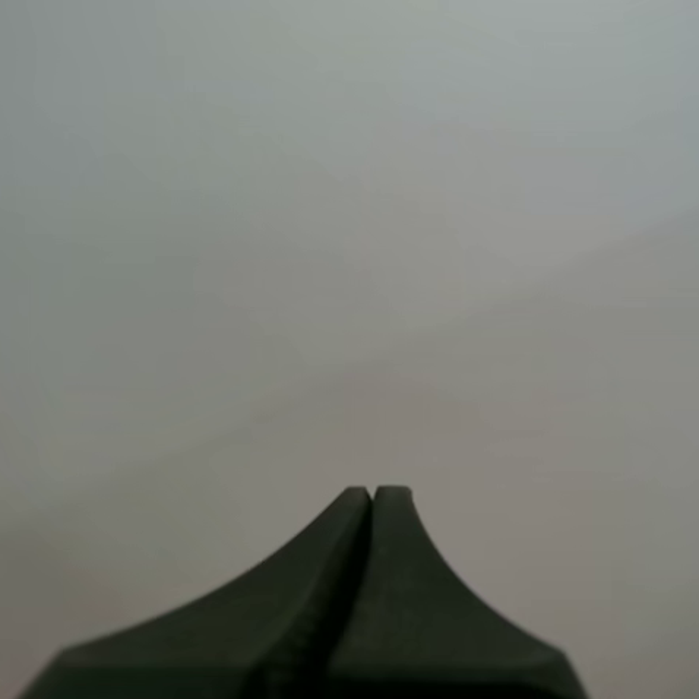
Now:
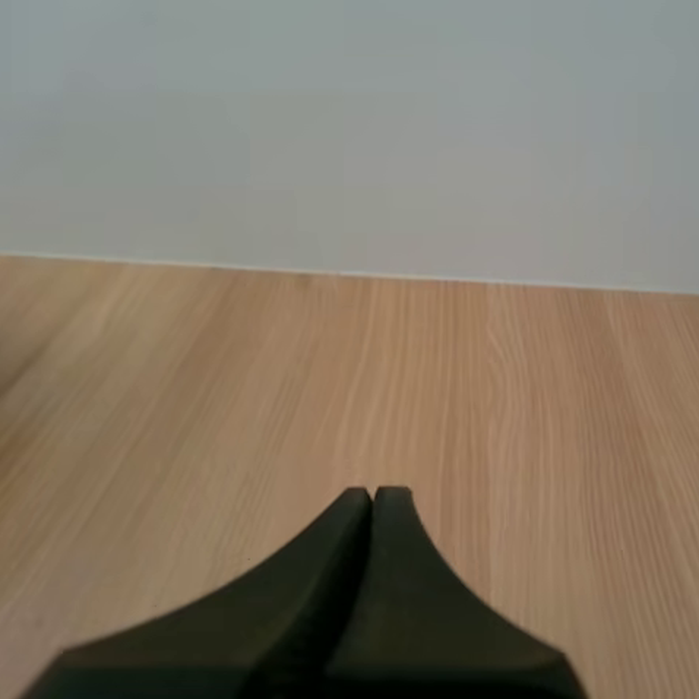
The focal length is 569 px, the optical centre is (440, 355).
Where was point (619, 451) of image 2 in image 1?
out of view
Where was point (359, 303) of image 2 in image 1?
out of view
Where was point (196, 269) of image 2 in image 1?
out of view
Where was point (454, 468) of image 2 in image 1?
out of view
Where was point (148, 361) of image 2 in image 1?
out of view
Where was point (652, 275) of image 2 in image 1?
out of view
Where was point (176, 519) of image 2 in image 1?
out of view
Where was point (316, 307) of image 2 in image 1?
out of view
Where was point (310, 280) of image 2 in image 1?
out of view
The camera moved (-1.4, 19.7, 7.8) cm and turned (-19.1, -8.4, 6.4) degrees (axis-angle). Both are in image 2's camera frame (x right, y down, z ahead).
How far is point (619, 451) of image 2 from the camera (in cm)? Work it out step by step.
Match in image 1: out of view, so can't triangulate
Estimated depth ≈ 29.5 cm
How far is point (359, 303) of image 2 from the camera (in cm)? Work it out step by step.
Match in image 1: out of view, so can't triangulate
Estimated depth ≈ 38.8 cm
